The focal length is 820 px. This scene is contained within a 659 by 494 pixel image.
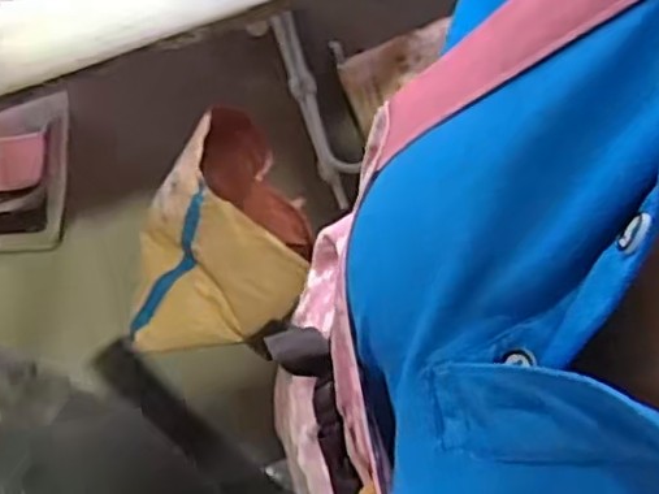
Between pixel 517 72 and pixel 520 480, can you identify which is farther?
pixel 517 72

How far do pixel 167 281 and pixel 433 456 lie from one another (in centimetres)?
127.8

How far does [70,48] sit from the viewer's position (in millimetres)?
693

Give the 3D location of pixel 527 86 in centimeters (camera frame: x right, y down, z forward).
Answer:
(6.1, -5.0, 25.9)

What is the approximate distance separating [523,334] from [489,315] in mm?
11

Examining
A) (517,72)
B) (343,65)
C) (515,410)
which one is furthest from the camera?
(343,65)

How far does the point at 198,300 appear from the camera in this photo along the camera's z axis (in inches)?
57.53

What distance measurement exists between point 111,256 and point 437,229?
168.2 cm

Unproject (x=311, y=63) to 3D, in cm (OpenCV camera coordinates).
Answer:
(-3.8, -38.0, 170.2)

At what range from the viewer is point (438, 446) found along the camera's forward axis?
0.256 meters

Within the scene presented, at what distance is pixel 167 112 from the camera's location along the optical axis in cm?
156.5

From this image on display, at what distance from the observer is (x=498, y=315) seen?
248 millimetres

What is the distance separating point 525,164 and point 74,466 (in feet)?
0.652

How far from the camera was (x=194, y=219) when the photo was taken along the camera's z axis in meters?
1.289

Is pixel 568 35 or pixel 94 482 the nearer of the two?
pixel 568 35

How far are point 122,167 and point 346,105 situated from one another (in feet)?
1.497

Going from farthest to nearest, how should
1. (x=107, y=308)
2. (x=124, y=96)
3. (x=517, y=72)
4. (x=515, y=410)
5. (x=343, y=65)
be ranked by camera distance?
(x=107, y=308), (x=343, y=65), (x=124, y=96), (x=517, y=72), (x=515, y=410)

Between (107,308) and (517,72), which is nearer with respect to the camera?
(517,72)

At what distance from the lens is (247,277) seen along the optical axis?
4.171 feet

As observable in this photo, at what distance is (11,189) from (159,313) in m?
0.357

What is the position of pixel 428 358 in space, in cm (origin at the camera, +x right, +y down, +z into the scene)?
(3.1, 3.5, 25.8)

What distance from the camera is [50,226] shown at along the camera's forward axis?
1.538 metres

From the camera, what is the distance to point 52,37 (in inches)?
26.76
